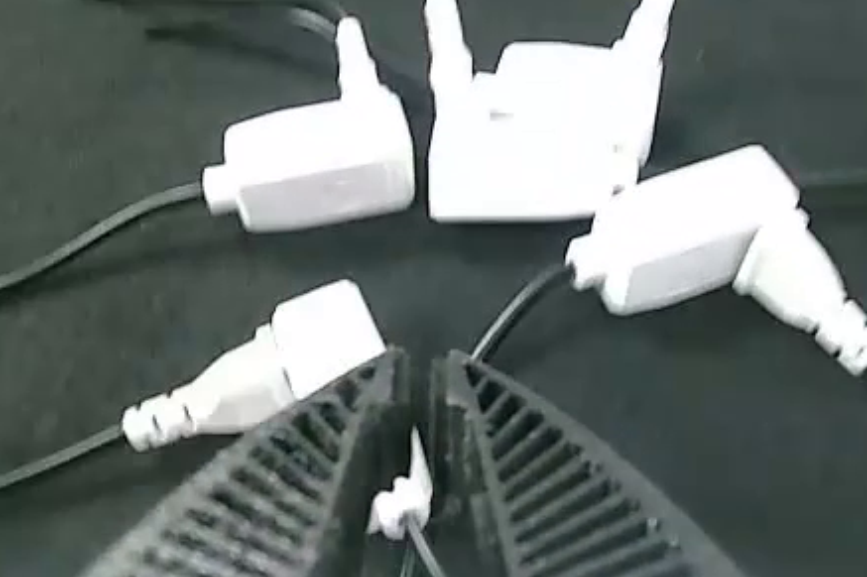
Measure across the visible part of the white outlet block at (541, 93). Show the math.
Physical size ≈ 6.1 cm
Opposite edges: (433, 95), (659, 91)
Size in the image = √((659 - 433)² + (95 - 91)²) = 226 px
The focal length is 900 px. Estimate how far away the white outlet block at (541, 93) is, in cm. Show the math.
Depth = focal length · physical size / size in the image = 900 · 6.1 / 226 = 24.3 cm
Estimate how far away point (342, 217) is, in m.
0.243
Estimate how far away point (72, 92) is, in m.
0.278
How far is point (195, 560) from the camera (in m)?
0.087
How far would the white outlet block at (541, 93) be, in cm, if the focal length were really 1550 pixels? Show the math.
Depth = focal length · physical size / size in the image = 1550 · 6.1 / 226 = 41.8 cm
